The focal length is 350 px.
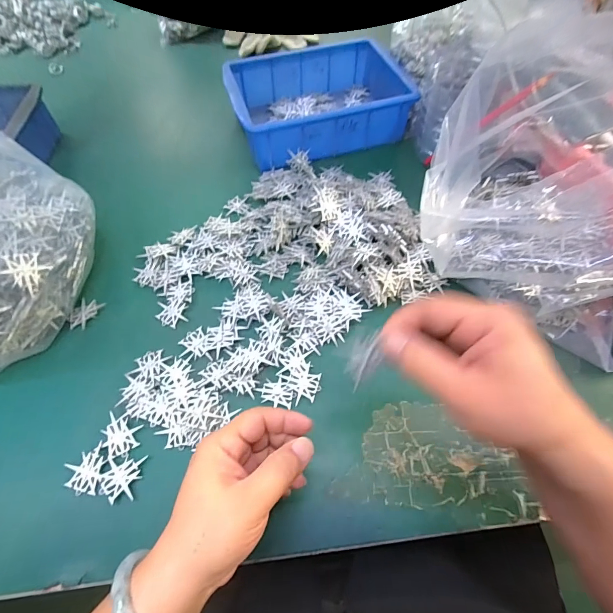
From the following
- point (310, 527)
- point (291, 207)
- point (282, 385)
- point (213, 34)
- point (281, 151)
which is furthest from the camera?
point (213, 34)

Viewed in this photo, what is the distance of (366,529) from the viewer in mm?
279

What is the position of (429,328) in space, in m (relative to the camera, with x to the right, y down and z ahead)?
(0.071, 0.013, 0.204)

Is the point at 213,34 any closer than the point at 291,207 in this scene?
No

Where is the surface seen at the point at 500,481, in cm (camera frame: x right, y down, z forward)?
(16.1, 14.5, 29.3)

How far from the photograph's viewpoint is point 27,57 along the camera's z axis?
2.163 ft

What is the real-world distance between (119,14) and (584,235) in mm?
938

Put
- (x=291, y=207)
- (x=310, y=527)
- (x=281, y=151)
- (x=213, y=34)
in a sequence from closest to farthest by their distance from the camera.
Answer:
(x=310, y=527), (x=291, y=207), (x=281, y=151), (x=213, y=34)

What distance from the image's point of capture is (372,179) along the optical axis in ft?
1.575

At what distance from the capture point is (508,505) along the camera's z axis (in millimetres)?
286

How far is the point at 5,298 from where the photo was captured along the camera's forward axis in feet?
1.046

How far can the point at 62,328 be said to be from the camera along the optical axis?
0.370m

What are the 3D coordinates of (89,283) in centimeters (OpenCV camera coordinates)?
(-24.7, -2.7, 40.0)

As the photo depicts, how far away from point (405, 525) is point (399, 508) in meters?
0.012

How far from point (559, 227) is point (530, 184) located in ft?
0.230

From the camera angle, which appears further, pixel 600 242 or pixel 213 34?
pixel 213 34

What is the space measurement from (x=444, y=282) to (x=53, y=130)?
59.9 centimetres

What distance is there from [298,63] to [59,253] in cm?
43.8

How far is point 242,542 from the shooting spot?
0.201m

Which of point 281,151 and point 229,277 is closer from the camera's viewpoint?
point 229,277

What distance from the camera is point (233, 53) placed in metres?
0.668

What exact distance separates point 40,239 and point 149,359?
153 millimetres

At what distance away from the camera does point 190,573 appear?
192 mm
